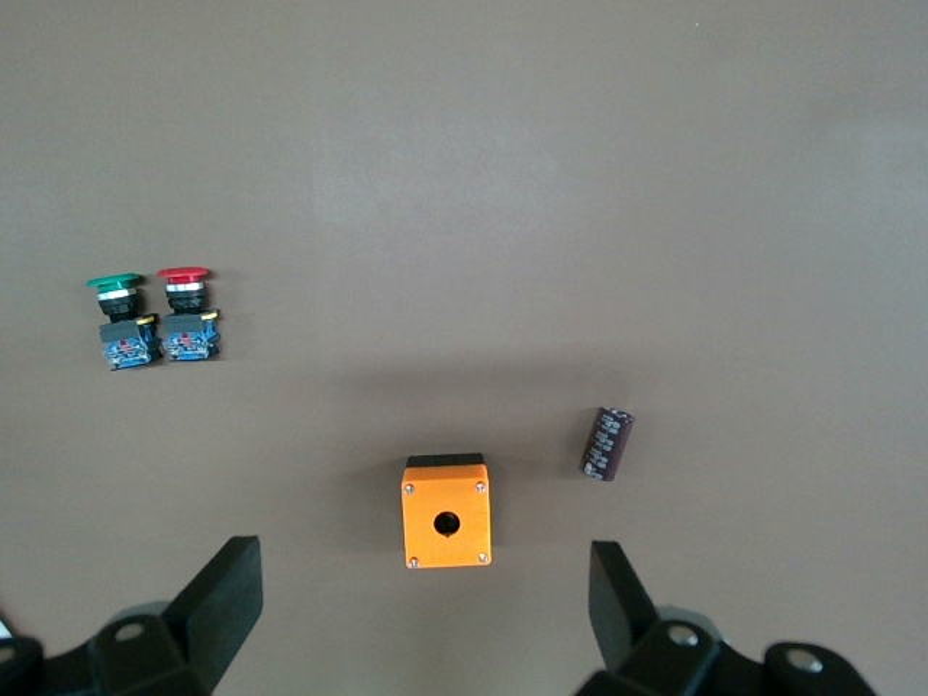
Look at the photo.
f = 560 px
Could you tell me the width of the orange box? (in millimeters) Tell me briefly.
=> Close to 71 millimeters.
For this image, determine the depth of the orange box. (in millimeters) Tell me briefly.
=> The depth is 464 millimeters.
